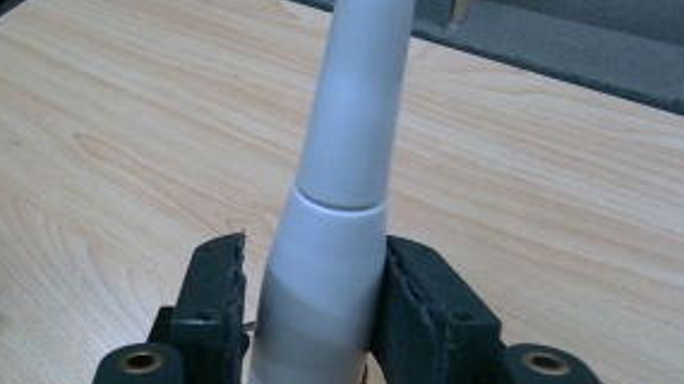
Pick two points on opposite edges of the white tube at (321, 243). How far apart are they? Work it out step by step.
Real size ≈ 1.8 cm
Edges: (276, 236), (384, 254)
Size in pixels = √((384 - 276)² + (254 - 236)²) = 109 px
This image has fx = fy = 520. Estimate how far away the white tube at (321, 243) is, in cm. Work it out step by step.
Distance from the camera = focal length · real size / size in pixels = 520 · 1.8 / 109 = 8.6 cm
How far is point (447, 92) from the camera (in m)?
0.308
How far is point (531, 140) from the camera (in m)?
0.281
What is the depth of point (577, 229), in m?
0.247
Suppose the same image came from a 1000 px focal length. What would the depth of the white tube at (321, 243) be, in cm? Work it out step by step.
Distance from the camera = focal length · real size / size in pixels = 1000 · 1.8 / 109 = 16.5 cm
